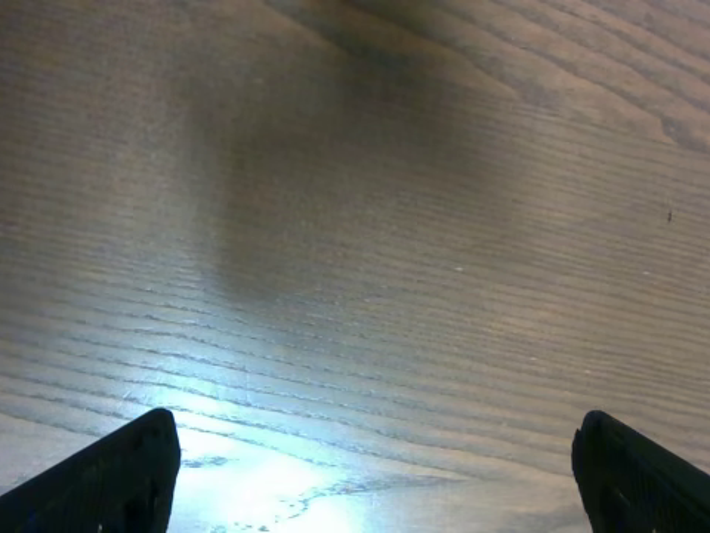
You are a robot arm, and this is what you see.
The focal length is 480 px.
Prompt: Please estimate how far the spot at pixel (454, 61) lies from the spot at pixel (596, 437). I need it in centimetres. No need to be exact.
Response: 18 cm

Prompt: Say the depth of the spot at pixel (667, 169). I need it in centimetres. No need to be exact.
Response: 24 cm

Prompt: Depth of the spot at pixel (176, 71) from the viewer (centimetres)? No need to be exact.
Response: 20 cm

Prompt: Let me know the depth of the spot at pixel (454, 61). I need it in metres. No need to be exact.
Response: 0.22 m

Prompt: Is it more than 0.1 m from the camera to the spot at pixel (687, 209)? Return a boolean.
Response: true

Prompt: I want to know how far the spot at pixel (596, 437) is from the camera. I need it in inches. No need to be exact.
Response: 3 in

